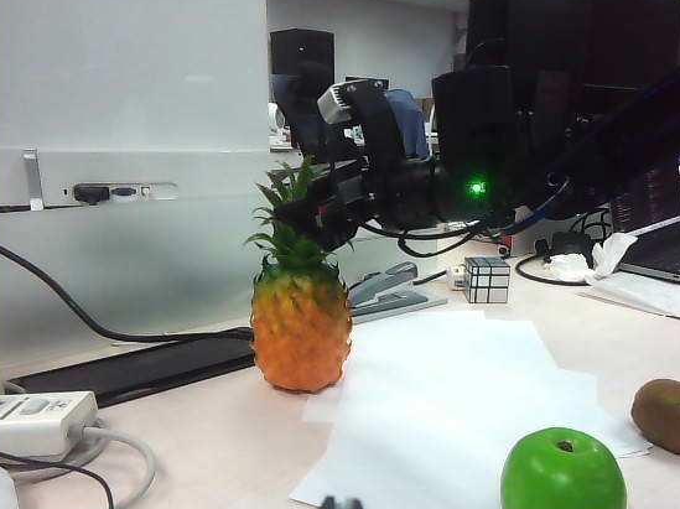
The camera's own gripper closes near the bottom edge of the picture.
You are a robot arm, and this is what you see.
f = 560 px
How far apart are the jaw tips and the power strip at pixel x=37, y=424? Reply in plain English.
Answer:
The power strip at pixel x=37, y=424 is 416 mm away.
Can you confirm the green apple at pixel x=564, y=488 lies to the right of the end effector? Reply YES or NO.
Answer:
YES
Estimate how much forward motion is left before the fingertips draw even with the pineapple at pixel x=300, y=302. Reply in plain English.
Answer:
Around 380 mm forward.
The gripper tips — how far from the kiwi at pixel x=676, y=416? Reply in plain English.
Answer:
Looks like 443 mm.
Camera view: the pineapple at pixel x=300, y=302 left or right of the gripper? Reply in plain English.
Answer:
That's left.
what's the forward distance to the green apple at pixel x=564, y=488 from the fingertips along the gripper's pointing direction
Reply in plain English.
Answer:
About 172 mm.
